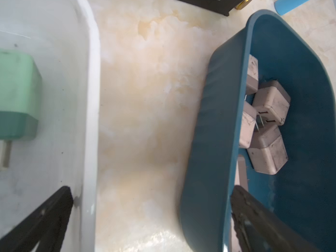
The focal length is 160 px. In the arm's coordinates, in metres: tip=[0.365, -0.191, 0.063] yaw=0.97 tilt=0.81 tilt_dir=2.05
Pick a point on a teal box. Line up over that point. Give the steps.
Teal box: pixel (206, 138)
Spot straight below the gripper: (127, 179)
Offset right in the picture: about 0.066 m
Offset up in the picture: about 0.032 m
Picture right, in the arm's axes = (cos(yaw), sin(yaw)) = (cos(0.97), sin(0.97)) = (0.565, 0.825)
Picture up, in the arm's axes = (-sin(yaw), cos(yaw)) = (-0.825, 0.565)
Move = offset right * picture right + offset up * picture up = 0.066 * (0.565, 0.825) + 0.032 * (-0.825, 0.565) = (0.011, 0.073) m
New position = tip + move = (0.365, -0.191) + (0.011, 0.073) = (0.376, -0.118) m
Distance to move = sqrt(0.011^2 + 0.073^2) = 0.074 m
Lined up before moving (within 0.02 m)? 0.074 >= 0.02, so no
